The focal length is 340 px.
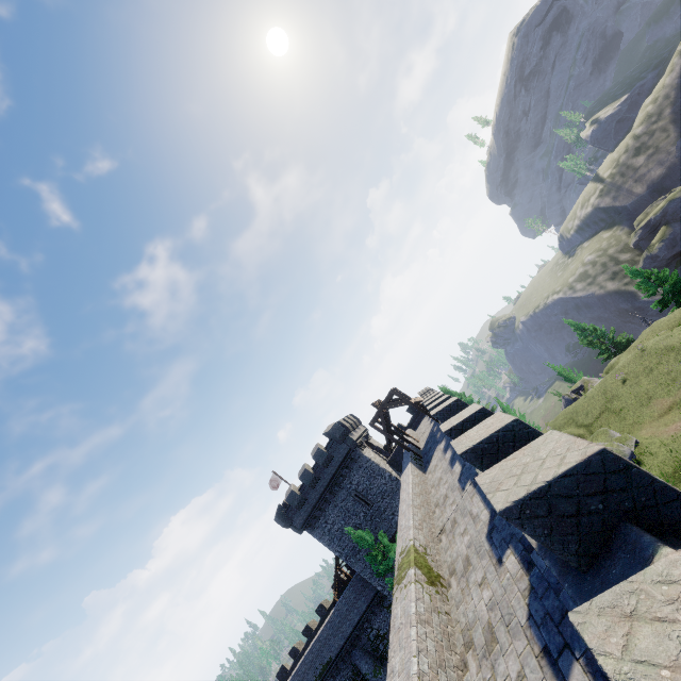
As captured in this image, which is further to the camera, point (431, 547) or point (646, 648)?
point (431, 547)

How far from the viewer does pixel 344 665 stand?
35812mm

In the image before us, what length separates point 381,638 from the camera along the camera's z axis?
35406 mm

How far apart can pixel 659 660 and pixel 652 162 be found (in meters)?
107

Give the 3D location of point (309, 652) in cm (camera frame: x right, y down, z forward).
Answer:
(-333, 3316, 3616)

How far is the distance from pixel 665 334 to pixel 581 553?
3771 centimetres

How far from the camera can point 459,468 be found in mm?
14016

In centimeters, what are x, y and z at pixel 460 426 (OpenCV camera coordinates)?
(333, 238, 948)

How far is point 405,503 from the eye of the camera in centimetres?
1421

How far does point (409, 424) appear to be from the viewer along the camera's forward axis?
40.1 m

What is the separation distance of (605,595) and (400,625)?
22.8ft

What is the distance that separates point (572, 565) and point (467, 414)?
246 inches

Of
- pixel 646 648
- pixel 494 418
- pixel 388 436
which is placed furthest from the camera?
pixel 388 436

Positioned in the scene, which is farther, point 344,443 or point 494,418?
point 344,443

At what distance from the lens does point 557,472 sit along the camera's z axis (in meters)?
3.68

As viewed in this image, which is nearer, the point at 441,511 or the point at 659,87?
the point at 441,511

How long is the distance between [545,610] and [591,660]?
1.18 m

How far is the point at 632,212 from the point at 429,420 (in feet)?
274

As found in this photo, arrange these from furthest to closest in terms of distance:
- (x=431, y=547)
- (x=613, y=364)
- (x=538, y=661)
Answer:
(x=613, y=364) → (x=431, y=547) → (x=538, y=661)

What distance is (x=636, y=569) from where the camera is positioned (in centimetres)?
301

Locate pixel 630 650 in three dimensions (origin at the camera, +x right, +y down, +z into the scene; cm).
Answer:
(143, 153, 168)

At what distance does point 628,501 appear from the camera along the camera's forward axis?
349 centimetres

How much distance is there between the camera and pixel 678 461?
19.2 metres
